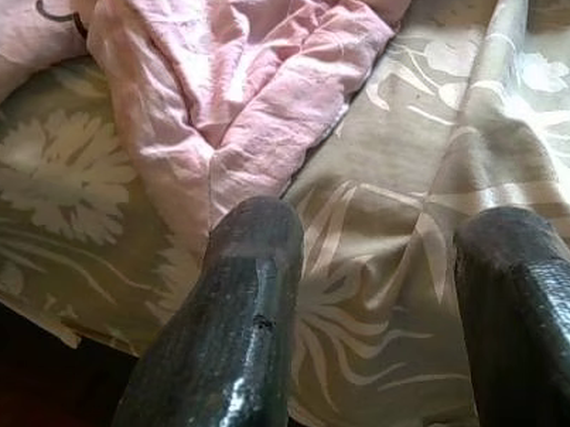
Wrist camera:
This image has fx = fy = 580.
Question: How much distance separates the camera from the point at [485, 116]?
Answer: Approximately 32.8 cm.

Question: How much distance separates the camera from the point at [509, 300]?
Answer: Approximately 6.9 cm.

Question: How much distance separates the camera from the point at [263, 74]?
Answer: Approximately 35.9 cm.

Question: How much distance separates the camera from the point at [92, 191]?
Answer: Approximately 37.9 cm.

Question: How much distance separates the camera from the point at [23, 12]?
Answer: Approximately 38.7 cm.

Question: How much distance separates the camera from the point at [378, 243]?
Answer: Approximately 32.4 cm.

